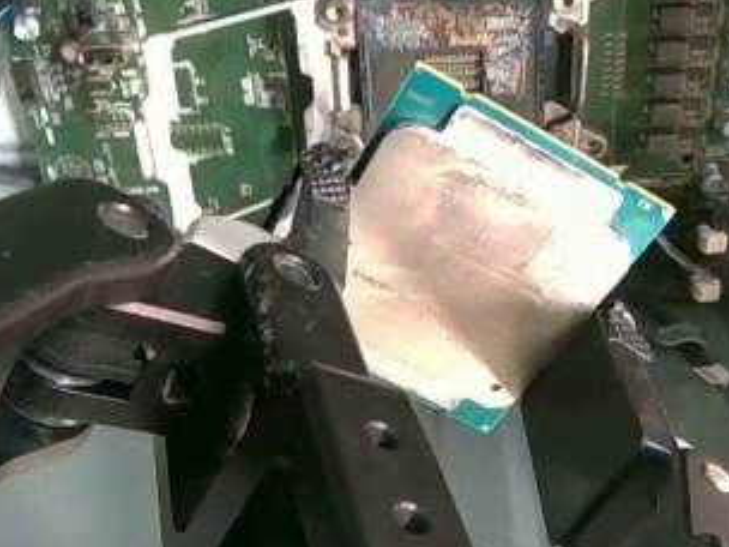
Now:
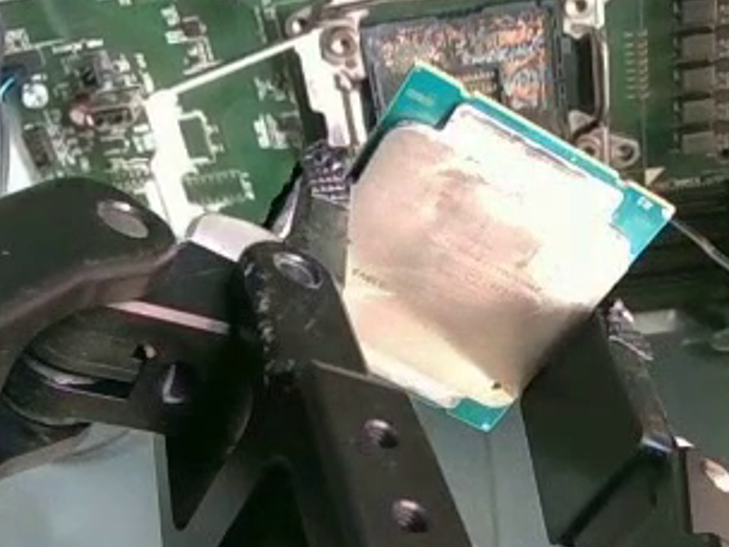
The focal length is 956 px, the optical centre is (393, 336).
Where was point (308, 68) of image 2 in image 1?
[301, 32]
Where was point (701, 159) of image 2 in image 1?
[664, 161]
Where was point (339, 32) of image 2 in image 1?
[334, 0]
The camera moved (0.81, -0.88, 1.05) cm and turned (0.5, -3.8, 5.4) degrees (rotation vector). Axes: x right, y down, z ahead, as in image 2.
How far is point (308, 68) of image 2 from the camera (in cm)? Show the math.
Match in image 1: (301, 32)
Lens distortion: small
Corrected for the turn = (301, 32) rotated by (-0.5, 3.8, -5.4) degrees = (337, 50)
Shift in x = 337 - 308 = 29 px
Pixels from centre = 337 - 393 = -56 px
Depth = (focal length * move right - pixels from centre * move ahead) / shift = (956 * 0.81 - (-56) * 1.05) / 29 = (774.36 - (-58.8)) / 29 = 833.16 / 29 = 28.7 cm
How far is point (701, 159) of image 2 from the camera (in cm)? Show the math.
Match in image 1: (664, 161)
Lens distortion: small
Corrected for the turn = (664, 161) rotated by (-0.5, 3.8, -5.4) degrees = (715, 138)
Shift in y = 138 - 159 = -21 px
Pixels from centre = 138 - 336 = -198 px
Depth = (focal length * move down - pixels from centre * move ahead) / shift = (956 * (-0.88) - (-198) * 1.05) / (-21) = (-841.28 - (-207.9)) / (-21) = -633.38 / (-21) = 30.2 cm
